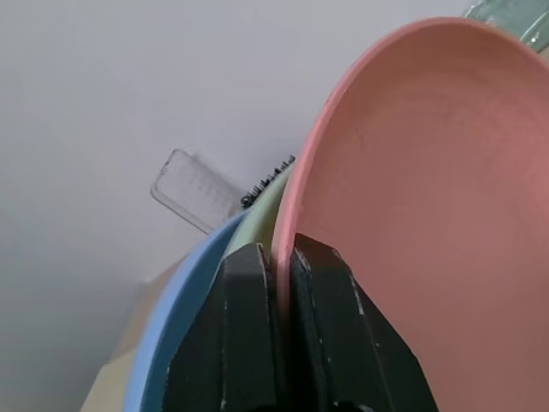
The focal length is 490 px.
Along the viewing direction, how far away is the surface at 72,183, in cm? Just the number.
83.7
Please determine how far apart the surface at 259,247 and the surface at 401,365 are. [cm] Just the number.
3.1
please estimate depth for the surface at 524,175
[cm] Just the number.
19.2
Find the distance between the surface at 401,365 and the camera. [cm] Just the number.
6.6
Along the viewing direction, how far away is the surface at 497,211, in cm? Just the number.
18.2
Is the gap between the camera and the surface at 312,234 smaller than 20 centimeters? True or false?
True.
